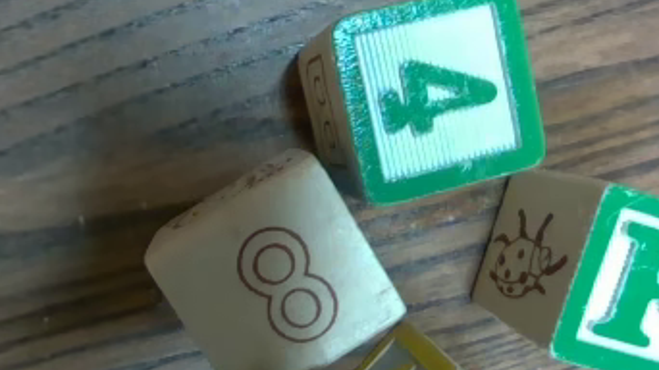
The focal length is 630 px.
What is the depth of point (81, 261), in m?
0.121
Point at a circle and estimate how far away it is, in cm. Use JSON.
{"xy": [301, 299], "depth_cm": 9.5}
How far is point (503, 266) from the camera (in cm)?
12.0
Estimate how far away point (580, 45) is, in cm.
12.8
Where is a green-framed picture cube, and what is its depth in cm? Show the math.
Location: (417, 68)
Opposite edges: (400, 5), (443, 189)
Size in pixels = sqrt((443 - 400)^2 + (189 - 5)^2) = 189 px
True size ≈ 2.8 cm
Depth = focal length * true size / size in pixels = 630 * 2.8 / 189 = 9.3 cm
